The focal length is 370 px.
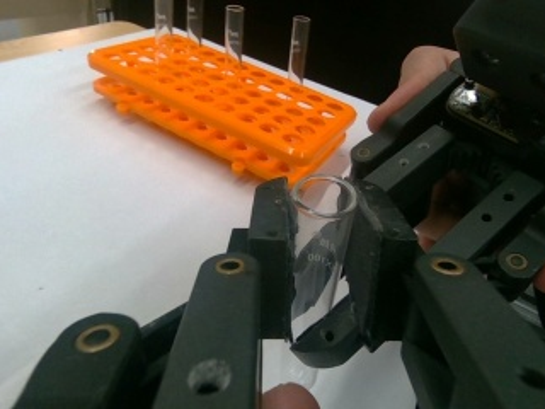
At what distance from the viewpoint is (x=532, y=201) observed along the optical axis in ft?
0.37

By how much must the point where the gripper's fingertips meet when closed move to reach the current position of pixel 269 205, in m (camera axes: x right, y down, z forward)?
(-0.012, -0.002, -0.019)

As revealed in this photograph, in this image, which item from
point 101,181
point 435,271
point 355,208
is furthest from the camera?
point 101,181

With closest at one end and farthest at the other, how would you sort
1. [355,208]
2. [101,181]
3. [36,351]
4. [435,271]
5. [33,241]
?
[435,271]
[355,208]
[36,351]
[33,241]
[101,181]

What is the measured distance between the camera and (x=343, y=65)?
42.48 inches

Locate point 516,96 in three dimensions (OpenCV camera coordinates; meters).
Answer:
(0.083, -0.037, 0.123)

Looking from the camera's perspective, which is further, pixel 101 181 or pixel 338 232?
pixel 101 181

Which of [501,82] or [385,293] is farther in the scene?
[501,82]

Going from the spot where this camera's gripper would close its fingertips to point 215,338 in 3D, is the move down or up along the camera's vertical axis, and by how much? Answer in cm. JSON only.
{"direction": "down", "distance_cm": 1.8}

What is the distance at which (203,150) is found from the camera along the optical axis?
34.7cm

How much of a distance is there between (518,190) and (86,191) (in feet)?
0.90

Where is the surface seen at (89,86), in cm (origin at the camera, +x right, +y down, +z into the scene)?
(-19.9, -12.9, 40.3)

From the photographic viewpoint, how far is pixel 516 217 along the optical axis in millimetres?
111

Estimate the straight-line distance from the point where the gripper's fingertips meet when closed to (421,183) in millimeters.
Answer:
55

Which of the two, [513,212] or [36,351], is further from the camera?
[36,351]

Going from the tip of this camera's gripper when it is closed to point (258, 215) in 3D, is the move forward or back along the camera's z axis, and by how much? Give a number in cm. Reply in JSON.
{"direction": "back", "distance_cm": 2.4}

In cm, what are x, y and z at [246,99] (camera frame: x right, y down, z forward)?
(-2.4, -9.5, 33.7)

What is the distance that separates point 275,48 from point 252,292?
124.2 cm

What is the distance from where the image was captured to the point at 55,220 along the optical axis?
253 millimetres

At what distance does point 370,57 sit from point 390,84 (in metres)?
0.09

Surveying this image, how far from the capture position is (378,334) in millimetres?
86

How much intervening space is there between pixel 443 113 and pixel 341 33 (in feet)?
3.30

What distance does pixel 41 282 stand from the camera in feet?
0.71

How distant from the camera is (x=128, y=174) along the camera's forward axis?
30.4 centimetres

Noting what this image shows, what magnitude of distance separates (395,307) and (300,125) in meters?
0.25

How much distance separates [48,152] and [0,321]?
0.16 meters

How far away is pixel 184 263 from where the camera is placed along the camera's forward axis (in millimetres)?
245
